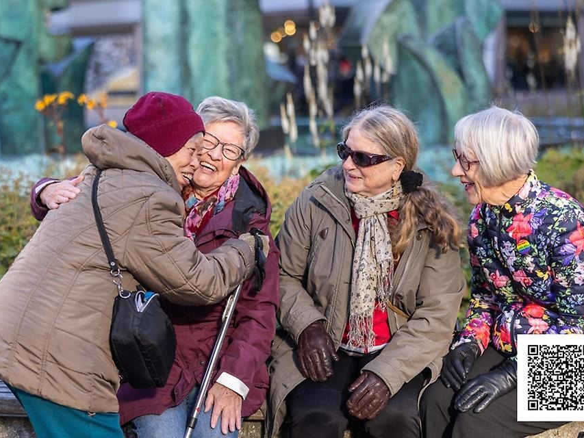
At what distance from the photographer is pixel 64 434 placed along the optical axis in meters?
6.12

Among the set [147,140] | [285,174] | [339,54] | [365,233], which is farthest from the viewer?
[339,54]

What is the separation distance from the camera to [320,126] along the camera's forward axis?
16047 mm

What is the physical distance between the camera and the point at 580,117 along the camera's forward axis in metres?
25.6

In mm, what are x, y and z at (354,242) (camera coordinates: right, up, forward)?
(275, -103, 7933)

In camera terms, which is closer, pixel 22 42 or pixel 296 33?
pixel 22 42

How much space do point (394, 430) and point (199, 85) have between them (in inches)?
508

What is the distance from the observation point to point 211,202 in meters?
7.75

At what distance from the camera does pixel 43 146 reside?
2125cm

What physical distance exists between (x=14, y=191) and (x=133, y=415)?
4967 millimetres

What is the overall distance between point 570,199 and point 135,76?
44.6 metres

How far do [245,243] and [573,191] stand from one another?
6.92 m

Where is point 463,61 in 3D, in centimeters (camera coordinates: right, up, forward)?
(193, 176, 2036)

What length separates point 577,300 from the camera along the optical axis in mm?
7300

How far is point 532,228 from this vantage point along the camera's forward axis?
7390 millimetres

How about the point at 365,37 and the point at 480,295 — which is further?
the point at 365,37

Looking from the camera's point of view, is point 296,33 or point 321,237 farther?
point 296,33

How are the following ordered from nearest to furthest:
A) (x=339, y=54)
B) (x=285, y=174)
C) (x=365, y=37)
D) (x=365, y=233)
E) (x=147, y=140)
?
(x=147, y=140) → (x=365, y=233) → (x=285, y=174) → (x=365, y=37) → (x=339, y=54)

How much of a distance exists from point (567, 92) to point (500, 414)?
12.9m

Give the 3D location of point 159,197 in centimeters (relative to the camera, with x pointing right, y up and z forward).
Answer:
(-44, 7, 605)

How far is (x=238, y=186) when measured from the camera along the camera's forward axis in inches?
308

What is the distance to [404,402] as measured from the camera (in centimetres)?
743

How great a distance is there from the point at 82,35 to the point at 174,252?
48.2 m
